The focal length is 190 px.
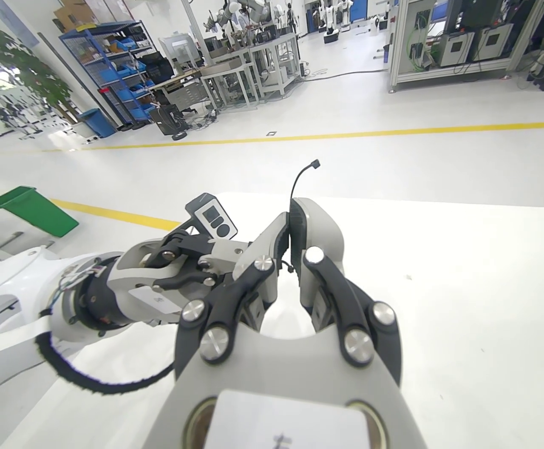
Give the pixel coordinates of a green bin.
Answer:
(35,208)

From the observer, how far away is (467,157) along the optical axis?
1.441 metres

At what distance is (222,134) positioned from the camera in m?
2.936

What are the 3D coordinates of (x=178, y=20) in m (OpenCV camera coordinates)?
(-2.248, -3.874, 3.879)

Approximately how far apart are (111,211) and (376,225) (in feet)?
8.721

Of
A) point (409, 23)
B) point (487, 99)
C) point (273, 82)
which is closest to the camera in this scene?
point (487, 99)

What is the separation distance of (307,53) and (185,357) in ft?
21.040

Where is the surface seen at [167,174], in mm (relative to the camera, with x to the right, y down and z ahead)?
(-1536, -442, 2391)

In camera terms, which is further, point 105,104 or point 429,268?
point 105,104

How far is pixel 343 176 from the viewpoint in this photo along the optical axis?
1630 millimetres

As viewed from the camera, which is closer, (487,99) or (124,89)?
(487,99)

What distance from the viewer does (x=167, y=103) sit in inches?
133.77

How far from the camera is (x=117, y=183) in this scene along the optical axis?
251.1 cm

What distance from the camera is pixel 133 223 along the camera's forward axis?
1.810 m

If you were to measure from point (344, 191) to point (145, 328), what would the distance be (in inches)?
55.08

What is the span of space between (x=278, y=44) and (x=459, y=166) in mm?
3343

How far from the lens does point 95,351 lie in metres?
0.331

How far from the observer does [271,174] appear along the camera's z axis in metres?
1.883

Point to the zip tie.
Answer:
(293,187)
